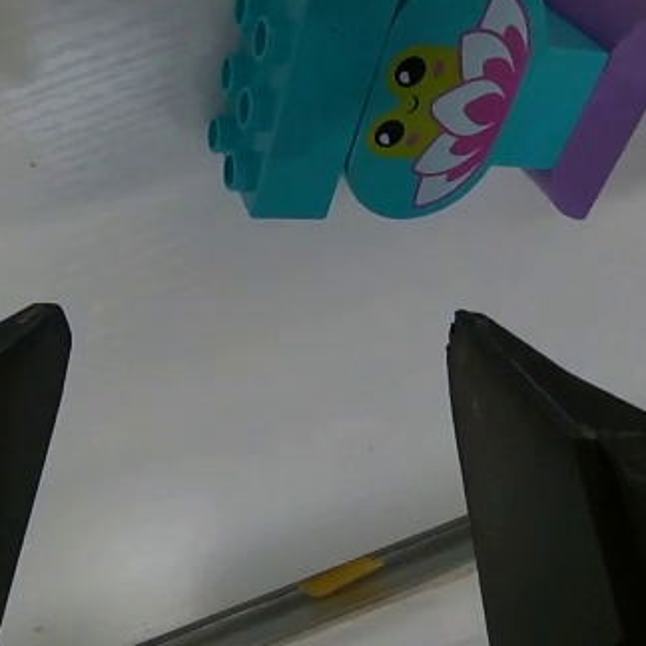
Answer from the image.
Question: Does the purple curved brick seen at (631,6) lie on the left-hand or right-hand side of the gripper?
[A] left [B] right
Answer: B

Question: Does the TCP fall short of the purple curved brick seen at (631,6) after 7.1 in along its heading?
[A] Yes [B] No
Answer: B

